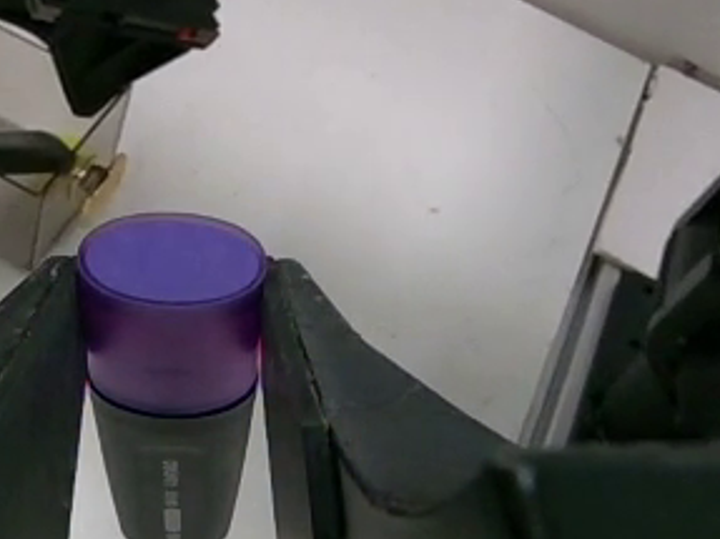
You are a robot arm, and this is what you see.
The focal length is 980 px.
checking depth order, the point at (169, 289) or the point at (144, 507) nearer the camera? the point at (169, 289)
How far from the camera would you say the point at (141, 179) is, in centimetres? 50.2 cm
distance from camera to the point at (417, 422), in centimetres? 8.7 cm
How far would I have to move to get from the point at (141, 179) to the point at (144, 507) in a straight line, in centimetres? 36.4 cm
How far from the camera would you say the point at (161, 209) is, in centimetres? 50.9 cm
